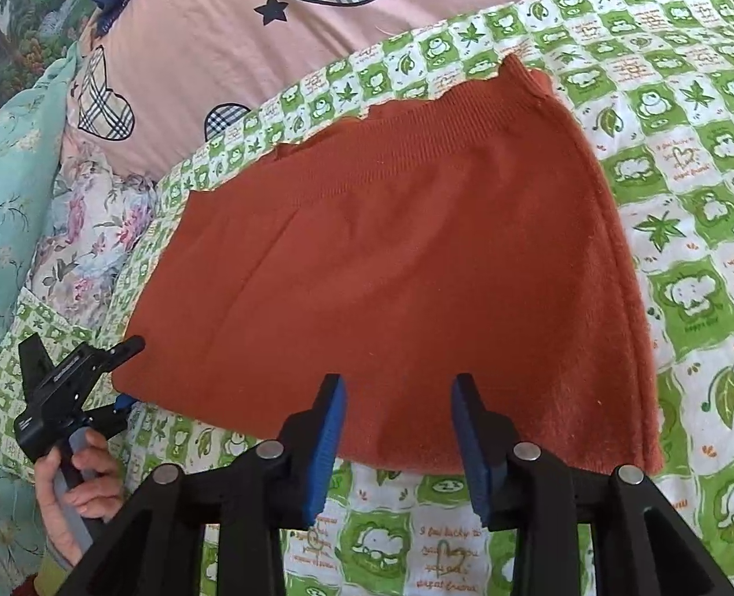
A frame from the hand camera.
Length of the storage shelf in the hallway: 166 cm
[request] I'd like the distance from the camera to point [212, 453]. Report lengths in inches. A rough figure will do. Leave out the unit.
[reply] 9
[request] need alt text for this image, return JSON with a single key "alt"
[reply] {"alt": "Rust-red knit item laid on a green and white patterned sheet, with black and blue gripper jaws in the foreground and a hand holding a second gripper at left"}
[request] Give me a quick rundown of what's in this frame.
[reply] A rust-red knit item with a ribbed edge lies on a green and white checked sheet printed with cartoon animals and leaves. Black gripper jaws with blue inner faces come in from the bottom, and a hand at the left holds another black gripper tool by the edge of the knit. Pink fabric with hearts and stars, plus some floral and turquoise cloth, is visible toward the top left.
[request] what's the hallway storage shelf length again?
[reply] The hallway storage shelf is 166 cm long.
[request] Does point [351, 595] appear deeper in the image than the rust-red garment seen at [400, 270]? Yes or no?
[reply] no
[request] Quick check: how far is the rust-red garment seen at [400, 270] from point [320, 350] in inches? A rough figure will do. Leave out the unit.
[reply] 3
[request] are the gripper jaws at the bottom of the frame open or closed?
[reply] They're open, with a clear gap between them.
